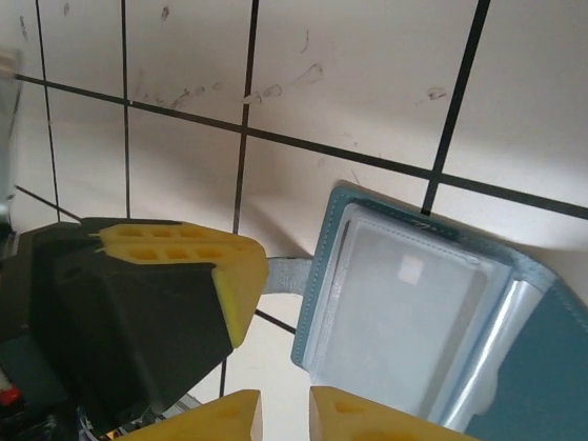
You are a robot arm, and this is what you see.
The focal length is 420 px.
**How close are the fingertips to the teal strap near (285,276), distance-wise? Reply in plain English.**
Around 5.2 inches to the teal strap near (285,276).

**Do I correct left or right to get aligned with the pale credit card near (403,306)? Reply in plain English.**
It's right for the pale credit card near (403,306).

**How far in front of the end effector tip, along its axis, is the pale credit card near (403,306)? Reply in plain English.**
3.2 inches in the pointing direction.

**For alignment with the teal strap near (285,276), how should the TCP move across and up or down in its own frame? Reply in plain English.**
It's 0.1 inches right and 1.4 inches down.

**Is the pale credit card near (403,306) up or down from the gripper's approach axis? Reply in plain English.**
Go down.

